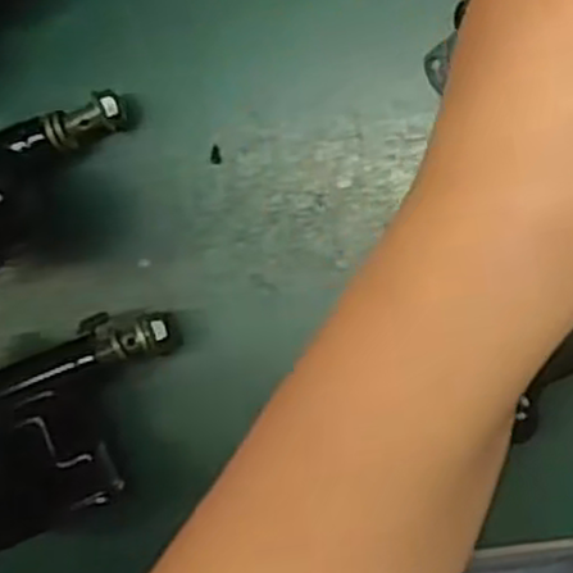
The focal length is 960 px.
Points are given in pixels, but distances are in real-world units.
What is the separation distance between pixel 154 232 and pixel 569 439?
0.254 metres

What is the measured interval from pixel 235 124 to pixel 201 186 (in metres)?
0.025

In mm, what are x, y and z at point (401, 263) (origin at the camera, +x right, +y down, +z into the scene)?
(25, -5, 213)

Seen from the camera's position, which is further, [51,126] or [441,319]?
[51,126]

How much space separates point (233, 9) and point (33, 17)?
0.238ft

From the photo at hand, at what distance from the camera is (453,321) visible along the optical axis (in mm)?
204

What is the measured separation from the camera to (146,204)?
0.352 m

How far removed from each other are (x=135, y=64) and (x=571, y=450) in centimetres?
29.4

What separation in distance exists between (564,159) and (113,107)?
0.635 ft

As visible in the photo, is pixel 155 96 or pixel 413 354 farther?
pixel 155 96

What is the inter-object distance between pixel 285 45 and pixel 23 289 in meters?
0.130

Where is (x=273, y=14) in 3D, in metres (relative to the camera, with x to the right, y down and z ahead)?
(-0.005, -0.099, 0.345)

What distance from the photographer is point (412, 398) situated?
212 millimetres

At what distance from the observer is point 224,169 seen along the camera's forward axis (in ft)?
1.136

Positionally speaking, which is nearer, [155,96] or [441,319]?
[441,319]

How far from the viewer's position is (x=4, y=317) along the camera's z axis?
0.373m

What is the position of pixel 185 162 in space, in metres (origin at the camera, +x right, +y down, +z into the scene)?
(-0.036, -0.045, 0.348)

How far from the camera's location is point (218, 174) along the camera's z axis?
347 mm

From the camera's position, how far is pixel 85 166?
0.353m

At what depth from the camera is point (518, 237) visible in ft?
0.640

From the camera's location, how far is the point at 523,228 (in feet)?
0.637
